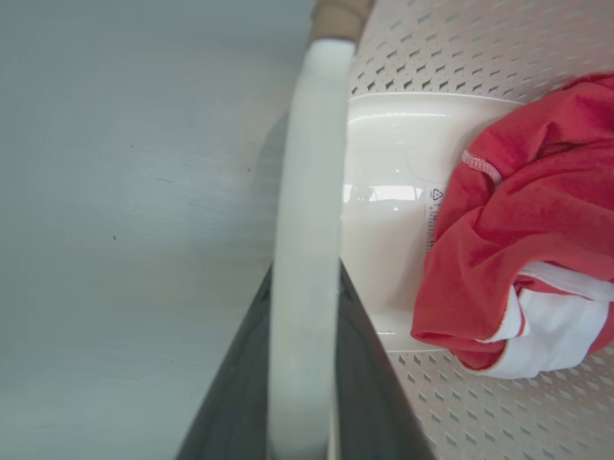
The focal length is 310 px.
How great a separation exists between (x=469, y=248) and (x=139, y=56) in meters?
0.212

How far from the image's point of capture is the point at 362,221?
198 millimetres

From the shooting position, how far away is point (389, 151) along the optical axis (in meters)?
0.194

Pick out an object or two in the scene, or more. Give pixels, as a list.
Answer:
- white handle [309, 191]

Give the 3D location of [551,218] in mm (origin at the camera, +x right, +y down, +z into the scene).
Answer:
(124, -6, 155)

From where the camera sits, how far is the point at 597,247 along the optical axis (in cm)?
14.3

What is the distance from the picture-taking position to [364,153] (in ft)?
0.632

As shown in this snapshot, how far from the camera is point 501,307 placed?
5.60 inches

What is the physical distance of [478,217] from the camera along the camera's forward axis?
17.6 centimetres

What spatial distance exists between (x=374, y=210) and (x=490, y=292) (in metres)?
0.081

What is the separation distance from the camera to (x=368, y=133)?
0.626 feet

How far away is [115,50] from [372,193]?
0.170m

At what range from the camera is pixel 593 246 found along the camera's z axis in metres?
0.143

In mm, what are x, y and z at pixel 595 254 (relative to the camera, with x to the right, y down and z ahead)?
(136, 11, 142)
